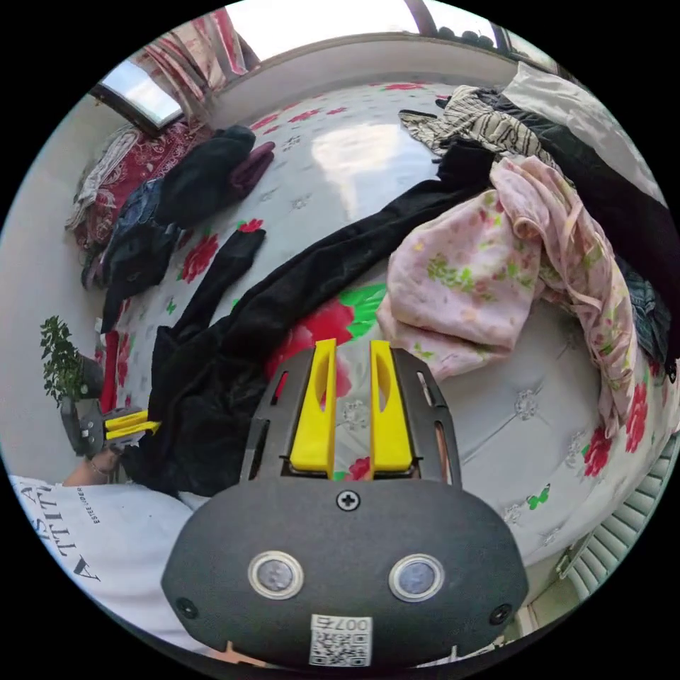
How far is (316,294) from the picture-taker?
0.746 ft

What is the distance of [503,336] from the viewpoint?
0.129m

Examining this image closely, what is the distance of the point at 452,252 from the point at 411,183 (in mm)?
199

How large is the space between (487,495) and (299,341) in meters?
0.275

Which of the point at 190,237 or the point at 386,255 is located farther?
the point at 190,237

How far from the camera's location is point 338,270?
0.223 metres

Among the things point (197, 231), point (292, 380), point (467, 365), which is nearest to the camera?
point (292, 380)

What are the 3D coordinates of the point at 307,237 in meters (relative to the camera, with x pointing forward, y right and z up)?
(0.267, -0.050, 0.162)

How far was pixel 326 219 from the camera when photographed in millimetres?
265

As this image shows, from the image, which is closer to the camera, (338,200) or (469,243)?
(469,243)

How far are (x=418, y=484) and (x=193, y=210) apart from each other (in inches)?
22.76

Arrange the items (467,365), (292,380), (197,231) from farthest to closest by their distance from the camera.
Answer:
(197,231)
(467,365)
(292,380)

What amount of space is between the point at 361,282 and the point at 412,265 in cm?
8.7

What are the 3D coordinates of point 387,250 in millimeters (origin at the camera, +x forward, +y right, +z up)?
(212, 54, 112)

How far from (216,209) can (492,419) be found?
24.73 inches

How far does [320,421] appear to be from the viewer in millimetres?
72

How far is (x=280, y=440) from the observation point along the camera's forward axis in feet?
0.211

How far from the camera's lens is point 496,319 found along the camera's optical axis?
133 millimetres

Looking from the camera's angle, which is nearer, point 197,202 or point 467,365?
point 467,365

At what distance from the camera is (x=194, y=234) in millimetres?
406

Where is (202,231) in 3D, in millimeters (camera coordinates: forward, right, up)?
(391, -359, 299)

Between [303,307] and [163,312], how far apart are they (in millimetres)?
419

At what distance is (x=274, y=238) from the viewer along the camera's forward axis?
290 millimetres
